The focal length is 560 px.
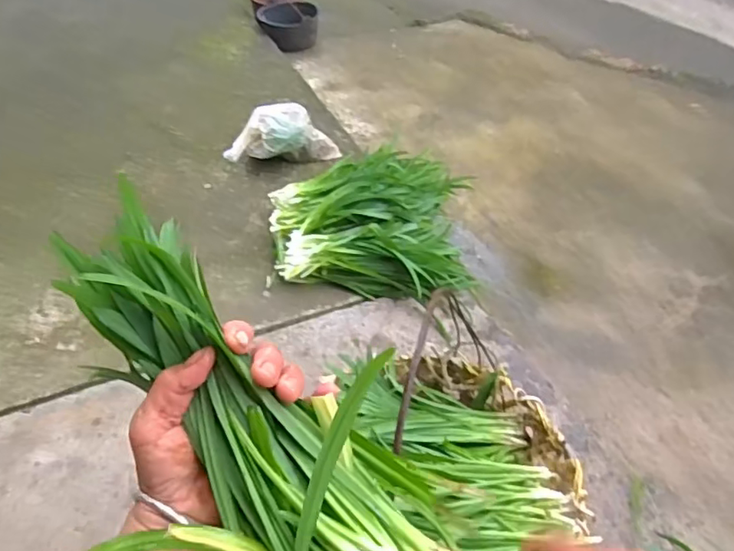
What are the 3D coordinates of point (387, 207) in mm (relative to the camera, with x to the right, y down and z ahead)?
(45, -147, 1204)

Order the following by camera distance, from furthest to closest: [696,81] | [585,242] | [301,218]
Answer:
[696,81] → [585,242] → [301,218]

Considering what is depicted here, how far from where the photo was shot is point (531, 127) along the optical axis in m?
1.822

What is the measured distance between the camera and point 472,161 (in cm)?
169.1

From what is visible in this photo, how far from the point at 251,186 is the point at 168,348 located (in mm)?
1199

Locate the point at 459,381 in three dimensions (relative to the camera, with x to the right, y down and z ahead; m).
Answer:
(0.148, 0.169, 0.889)

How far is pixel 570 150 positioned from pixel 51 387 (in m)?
1.510

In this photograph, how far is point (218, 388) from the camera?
0.331 m

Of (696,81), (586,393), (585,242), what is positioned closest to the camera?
(586,393)

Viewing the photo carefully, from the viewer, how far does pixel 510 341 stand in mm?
1039

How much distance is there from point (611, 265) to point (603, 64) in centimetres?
126.4

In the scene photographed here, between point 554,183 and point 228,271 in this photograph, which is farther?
point 554,183

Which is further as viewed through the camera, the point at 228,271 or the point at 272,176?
the point at 272,176

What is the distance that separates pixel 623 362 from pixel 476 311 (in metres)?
0.297

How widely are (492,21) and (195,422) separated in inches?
98.96

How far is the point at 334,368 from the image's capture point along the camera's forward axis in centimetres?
87.1

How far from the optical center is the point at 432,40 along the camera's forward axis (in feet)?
7.874

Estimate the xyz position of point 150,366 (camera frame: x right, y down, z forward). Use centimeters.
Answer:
(-13.2, 5.5, 33.8)

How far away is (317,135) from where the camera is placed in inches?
59.83

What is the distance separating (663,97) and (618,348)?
1227mm

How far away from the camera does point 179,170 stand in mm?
1572

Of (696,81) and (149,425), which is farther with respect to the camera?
(696,81)

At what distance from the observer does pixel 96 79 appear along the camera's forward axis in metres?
2.432
